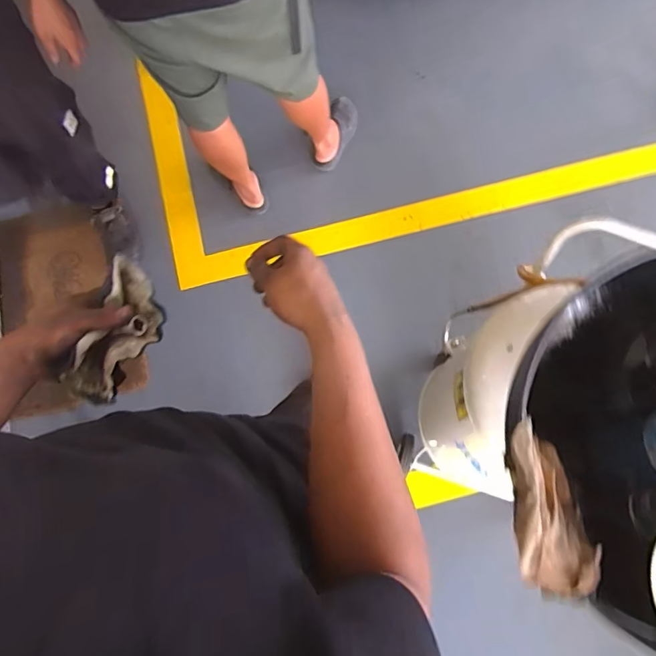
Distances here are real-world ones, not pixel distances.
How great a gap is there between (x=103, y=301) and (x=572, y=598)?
53.7 centimetres

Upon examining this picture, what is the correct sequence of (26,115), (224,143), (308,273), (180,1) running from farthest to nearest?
1. (224,143)
2. (26,115)
3. (180,1)
4. (308,273)

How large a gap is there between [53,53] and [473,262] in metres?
1.269

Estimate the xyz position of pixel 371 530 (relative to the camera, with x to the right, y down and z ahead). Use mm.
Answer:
(33, 153, 361)

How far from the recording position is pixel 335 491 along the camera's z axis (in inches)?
15.11

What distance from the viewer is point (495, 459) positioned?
4.272 ft

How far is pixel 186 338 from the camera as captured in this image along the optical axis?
1.345 m

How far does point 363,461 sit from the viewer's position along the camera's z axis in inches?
15.42

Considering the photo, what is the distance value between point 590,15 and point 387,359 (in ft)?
4.776

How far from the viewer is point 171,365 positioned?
1322mm

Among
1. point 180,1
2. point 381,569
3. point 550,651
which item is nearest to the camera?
point 381,569

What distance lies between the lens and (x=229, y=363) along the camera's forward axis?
4.396ft

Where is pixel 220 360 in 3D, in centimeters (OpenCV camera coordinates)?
(-30.1, 9.1, 134.0)

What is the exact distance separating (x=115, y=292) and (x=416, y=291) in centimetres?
125.4

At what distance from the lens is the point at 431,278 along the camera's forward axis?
1.641 metres

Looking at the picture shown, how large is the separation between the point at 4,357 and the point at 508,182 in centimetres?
158.5

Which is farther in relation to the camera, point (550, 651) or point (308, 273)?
point (550, 651)

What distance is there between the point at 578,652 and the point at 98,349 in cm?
169.0

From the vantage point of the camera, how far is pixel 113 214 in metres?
1.492

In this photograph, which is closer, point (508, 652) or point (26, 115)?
point (26, 115)

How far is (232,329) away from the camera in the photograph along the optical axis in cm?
135.2

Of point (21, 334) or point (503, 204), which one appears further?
point (503, 204)

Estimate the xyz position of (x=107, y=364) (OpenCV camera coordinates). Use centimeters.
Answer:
(-23.9, 3.9, 51.7)
